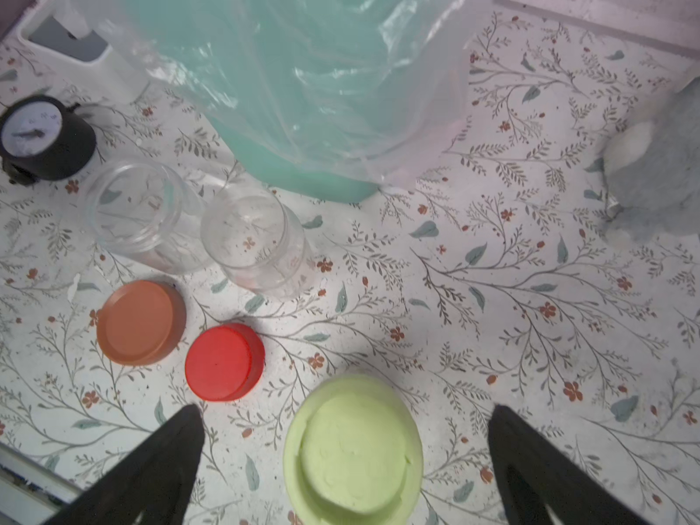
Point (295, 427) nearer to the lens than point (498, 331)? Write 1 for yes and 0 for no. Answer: 1
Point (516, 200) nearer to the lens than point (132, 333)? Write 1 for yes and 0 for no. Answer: 0
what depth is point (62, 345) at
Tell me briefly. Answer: Somewhere near 31.5 cm.
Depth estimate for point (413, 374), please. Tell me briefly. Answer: 30.5 cm.
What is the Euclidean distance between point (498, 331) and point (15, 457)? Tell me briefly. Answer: 50.2 cm
